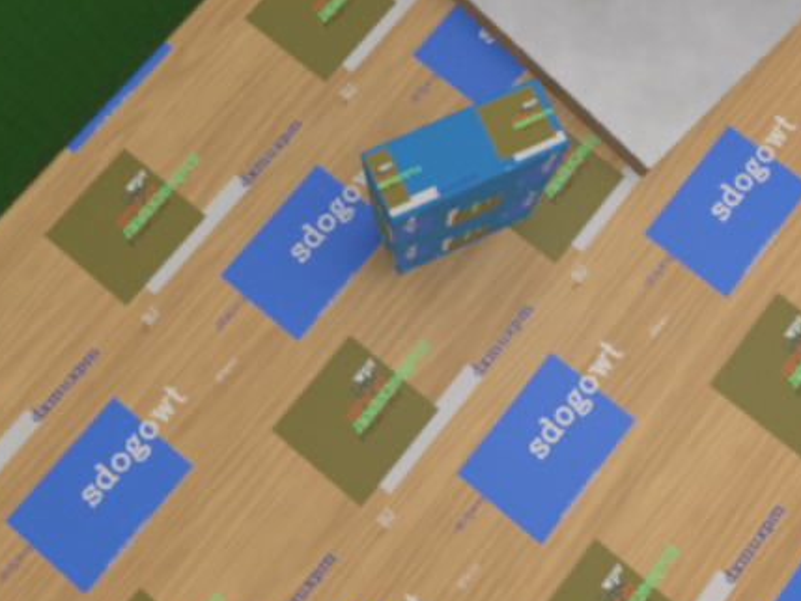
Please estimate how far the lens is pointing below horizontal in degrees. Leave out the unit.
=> 83
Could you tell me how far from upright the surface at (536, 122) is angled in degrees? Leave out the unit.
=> 90
